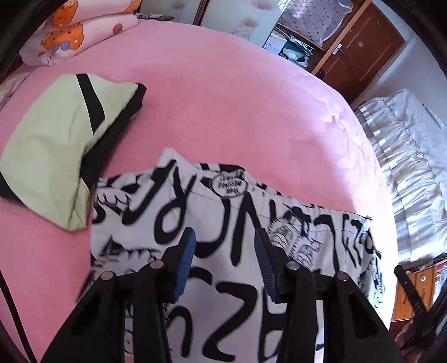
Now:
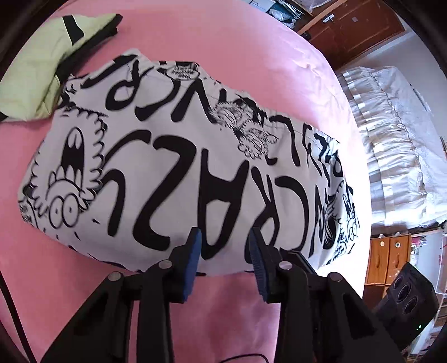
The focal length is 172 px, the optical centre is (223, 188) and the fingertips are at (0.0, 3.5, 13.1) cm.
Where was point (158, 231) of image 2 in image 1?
[225, 352]
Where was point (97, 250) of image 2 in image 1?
out of view
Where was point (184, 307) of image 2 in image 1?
out of view
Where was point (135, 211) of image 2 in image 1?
[203, 339]
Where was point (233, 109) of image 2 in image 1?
[284, 230]
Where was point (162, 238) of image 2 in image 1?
[229, 355]
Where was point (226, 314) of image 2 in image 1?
out of view
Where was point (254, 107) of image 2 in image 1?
[301, 216]
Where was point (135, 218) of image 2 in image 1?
[203, 343]
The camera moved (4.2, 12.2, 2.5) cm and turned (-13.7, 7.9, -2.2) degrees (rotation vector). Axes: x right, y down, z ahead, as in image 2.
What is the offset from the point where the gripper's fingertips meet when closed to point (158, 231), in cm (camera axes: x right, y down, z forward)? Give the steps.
In image 1: (225, 352)
Lens distortion: too large to triangulate
Depth by eye: about 16.9 cm
Right of the camera: about -6.9 cm
Down from the camera: about 4.5 cm
From the fingertips = (right, down, depth) - fingertips = (-6.9, 4.5, 16.9) - (0.0, 3.5, 13.1) = (-6.9, 1.0, 3.8) cm
If I closed now, would that point be between the fingertips? no
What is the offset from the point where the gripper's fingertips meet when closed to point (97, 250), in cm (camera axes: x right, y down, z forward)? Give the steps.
In image 1: out of view, so can't triangulate
Depth by eye: about 13.6 cm
Right of the camera: about -13.3 cm
Down from the camera: about 6.5 cm
From the fingertips = (right, down, depth) - fingertips = (-13.3, 6.5, 13.6) - (0.0, 3.5, 13.1) = (-13.3, 3.0, 0.5) cm
If I closed now, would that point be between the fingertips? no
